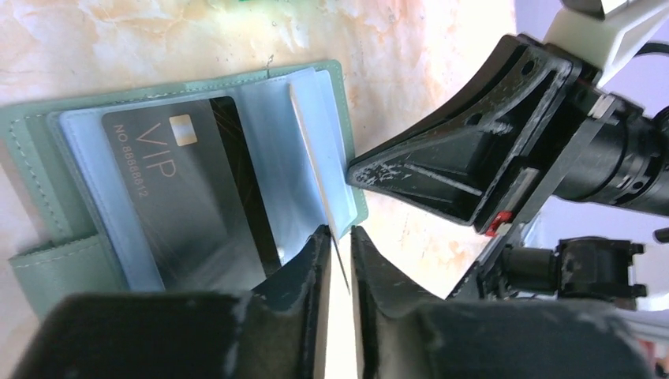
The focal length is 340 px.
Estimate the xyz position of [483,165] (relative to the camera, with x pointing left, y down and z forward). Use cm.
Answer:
(-8.3, -1.4, 19.6)

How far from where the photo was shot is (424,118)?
0.201 meters

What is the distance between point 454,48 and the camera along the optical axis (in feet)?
1.210

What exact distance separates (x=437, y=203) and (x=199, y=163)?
5.42 inches

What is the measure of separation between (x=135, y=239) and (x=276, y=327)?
0.332ft

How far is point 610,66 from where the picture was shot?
6.03 inches

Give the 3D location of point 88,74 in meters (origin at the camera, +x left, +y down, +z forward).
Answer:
(0.085, -0.039, 0.114)

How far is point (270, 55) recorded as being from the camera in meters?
0.174

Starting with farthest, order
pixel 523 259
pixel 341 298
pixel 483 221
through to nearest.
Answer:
1. pixel 523 259
2. pixel 341 298
3. pixel 483 221

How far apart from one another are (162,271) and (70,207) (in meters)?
0.037

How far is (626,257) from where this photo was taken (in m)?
0.376

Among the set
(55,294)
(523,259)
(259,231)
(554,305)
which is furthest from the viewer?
(523,259)

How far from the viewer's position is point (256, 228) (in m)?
0.162

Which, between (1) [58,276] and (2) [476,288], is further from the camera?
(2) [476,288]

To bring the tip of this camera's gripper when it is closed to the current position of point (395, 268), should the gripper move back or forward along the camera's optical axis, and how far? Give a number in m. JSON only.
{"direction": "back", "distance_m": 0.055}

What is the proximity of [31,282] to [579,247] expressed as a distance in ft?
1.609

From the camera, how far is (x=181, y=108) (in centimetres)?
13.7

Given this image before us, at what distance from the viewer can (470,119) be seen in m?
0.178

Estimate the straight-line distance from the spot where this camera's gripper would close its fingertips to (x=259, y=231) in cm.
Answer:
4.1

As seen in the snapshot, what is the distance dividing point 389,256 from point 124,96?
7.94 inches

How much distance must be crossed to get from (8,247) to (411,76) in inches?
10.83

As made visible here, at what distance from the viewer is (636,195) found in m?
0.190

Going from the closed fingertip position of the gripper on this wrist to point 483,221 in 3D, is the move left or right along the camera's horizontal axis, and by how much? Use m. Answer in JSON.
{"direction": "right", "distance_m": 0.082}

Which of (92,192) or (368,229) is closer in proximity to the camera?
(92,192)

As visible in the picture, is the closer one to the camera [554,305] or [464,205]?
[554,305]

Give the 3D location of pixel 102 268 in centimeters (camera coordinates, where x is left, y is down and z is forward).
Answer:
(8.2, 2.7, 11.6)

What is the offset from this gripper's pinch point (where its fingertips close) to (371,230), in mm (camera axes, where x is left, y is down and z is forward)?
(-23, 10, 95)
